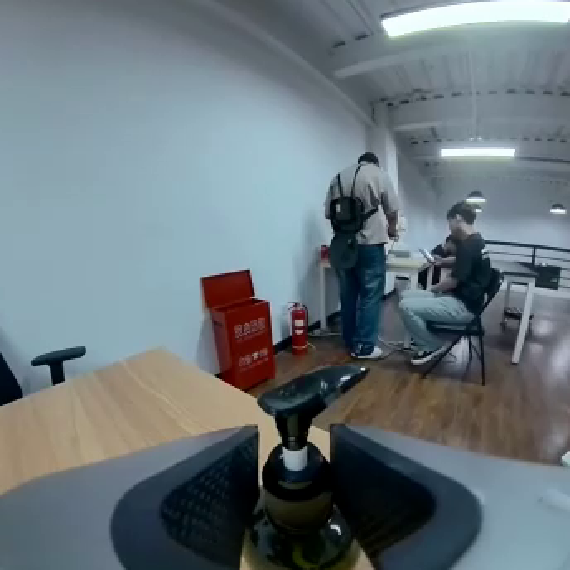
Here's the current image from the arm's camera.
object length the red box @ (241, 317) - 689 mm
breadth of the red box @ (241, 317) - 312 mm
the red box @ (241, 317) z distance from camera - 1315 mm
